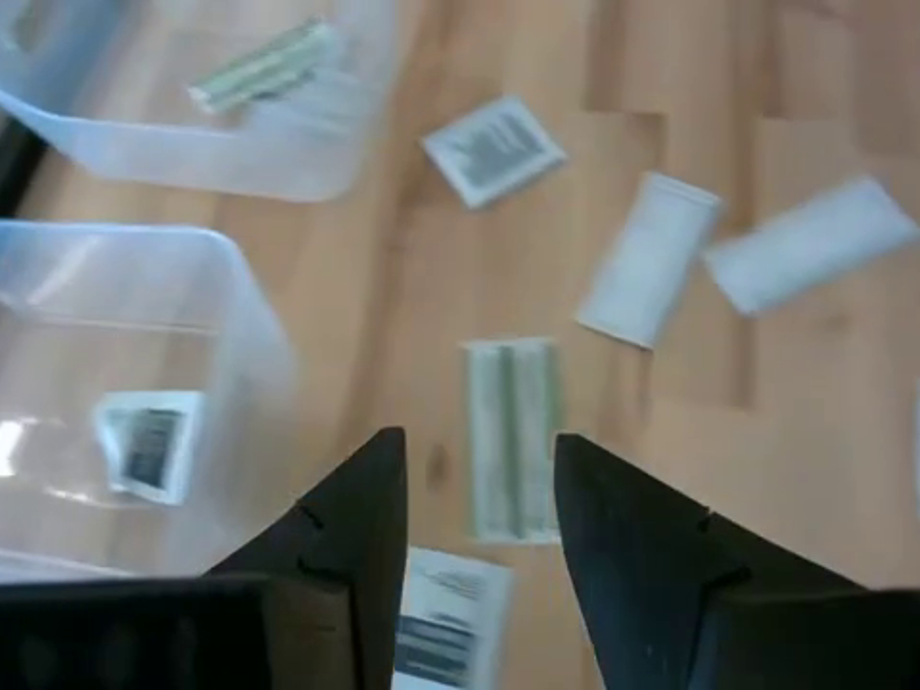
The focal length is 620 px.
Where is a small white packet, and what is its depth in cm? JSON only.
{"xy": [844, 229], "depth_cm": 27.9}
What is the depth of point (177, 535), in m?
0.273
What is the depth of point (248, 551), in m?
0.066
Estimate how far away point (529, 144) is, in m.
0.322
